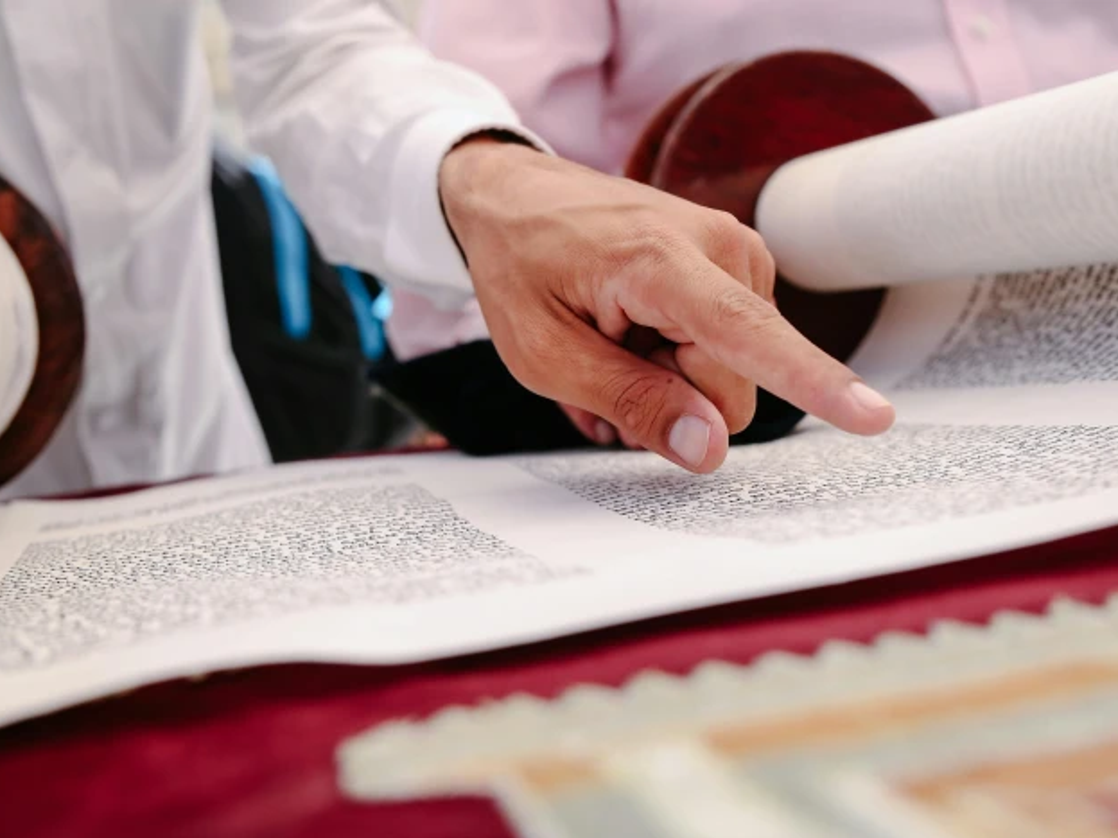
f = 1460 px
Can you tell me which is farther away, the spot at x=22, y=72 or the spot at x=903, y=234?
=> spot at x=22, y=72
The shirt cuff further away than the spot at x=645, y=78? (yes/no)
=> No.
Depth estimate for the wooden scroll roller @ x=767, y=139, please. (in cm) Roughly is fine. Digits only.
=> 59
Camera distance of the spot at x=600, y=218? (in cm) Roughly is fine. Digits only.
=> 43
If I drew a straight line from the shirt cuff @ x=424, y=201 to the wooden scroll roller @ x=767, y=139, how long would it be? (in cm) Roughly is fine. Digits only.
=> 14
